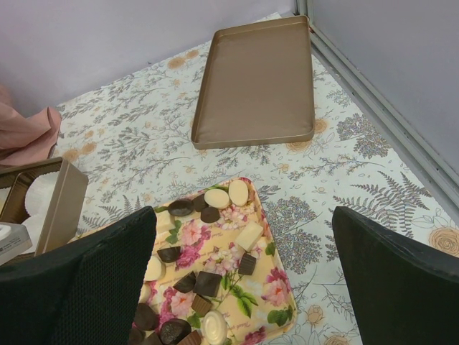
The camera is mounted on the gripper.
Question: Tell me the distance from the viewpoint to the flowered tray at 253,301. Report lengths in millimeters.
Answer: Along the camera's viewing axis, the flowered tray at 253,301 is 364 mm out.

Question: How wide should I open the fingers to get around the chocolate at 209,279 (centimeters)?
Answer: A gripper closing on the chocolate at 209,279 needs an opening of about 2.9 cm.

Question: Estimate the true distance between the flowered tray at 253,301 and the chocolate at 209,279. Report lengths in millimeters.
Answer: The flowered tray at 253,301 and the chocolate at 209,279 sit about 58 mm from each other.

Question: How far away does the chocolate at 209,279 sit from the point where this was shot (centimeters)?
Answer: Seen from the camera, the chocolate at 209,279 lies at a depth of 37.2 cm.

